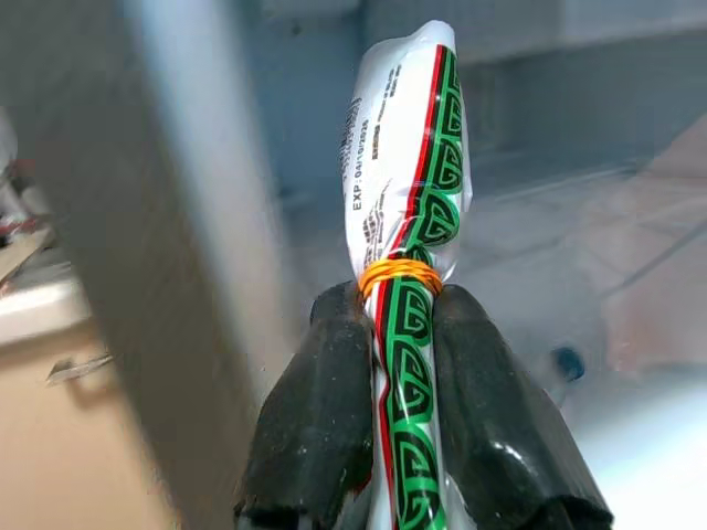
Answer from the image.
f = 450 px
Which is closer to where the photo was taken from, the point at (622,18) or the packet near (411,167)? Pretty sure it's the packet near (411,167).
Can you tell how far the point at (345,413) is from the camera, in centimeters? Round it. Maybe 6 centimetres.
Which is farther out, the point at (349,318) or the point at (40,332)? My answer is the point at (40,332).
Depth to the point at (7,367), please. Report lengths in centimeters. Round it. Looks like 47 centimetres.
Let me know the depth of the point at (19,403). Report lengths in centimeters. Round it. 49 centimetres from the camera.
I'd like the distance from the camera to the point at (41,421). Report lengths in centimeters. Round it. Looks like 50 centimetres.
